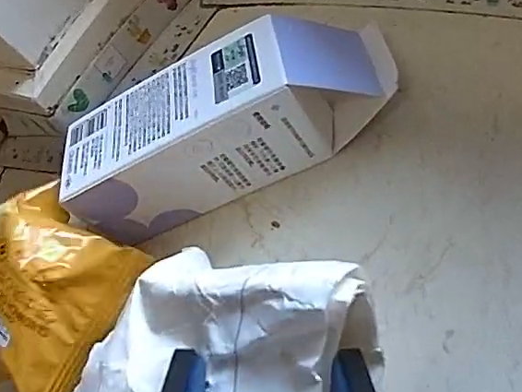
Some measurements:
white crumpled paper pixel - 255,322
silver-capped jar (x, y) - Silver-capped jar not found
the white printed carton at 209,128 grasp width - 4.8 cm
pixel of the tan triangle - Not in frame
